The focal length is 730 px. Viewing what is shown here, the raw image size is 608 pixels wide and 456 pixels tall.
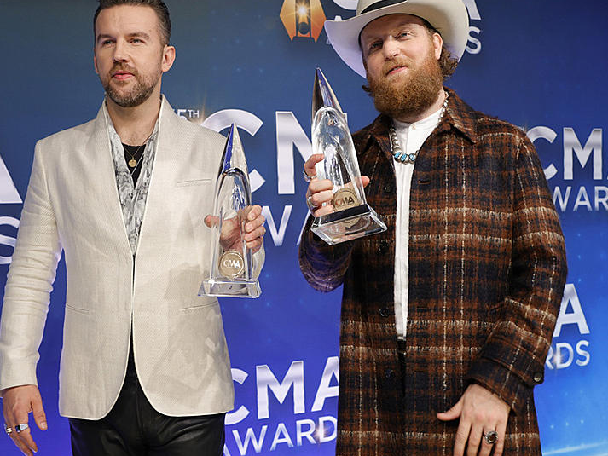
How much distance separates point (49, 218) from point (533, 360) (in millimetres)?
1302

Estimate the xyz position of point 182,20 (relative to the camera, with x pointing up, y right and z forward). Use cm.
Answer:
(87, -51, 302)

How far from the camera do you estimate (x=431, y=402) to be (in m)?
1.73

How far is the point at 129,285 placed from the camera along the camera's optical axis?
1.88 meters

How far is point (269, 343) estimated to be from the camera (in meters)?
3.22

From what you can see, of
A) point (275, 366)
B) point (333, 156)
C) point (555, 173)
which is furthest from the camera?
point (555, 173)

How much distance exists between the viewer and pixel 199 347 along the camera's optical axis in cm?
195

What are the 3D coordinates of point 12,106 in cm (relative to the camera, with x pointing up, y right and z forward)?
(46, -112, 275)

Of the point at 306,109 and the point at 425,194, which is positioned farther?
the point at 306,109

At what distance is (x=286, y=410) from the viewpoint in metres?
3.26

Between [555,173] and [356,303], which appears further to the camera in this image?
[555,173]

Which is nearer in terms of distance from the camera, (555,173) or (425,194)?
(425,194)

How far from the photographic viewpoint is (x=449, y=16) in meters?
1.91

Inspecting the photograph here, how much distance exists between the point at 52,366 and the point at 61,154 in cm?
118

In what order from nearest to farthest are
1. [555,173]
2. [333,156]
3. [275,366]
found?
1. [333,156]
2. [275,366]
3. [555,173]

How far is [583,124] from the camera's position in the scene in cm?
393

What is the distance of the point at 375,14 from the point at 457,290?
0.73 m

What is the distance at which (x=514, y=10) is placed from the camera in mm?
3770

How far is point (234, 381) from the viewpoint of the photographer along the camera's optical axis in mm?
3148

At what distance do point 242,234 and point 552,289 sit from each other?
0.74 meters

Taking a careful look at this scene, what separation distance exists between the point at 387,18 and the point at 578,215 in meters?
2.41

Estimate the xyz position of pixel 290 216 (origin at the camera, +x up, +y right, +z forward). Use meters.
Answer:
(0.05, -0.06, 3.25)

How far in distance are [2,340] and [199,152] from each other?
0.73 metres
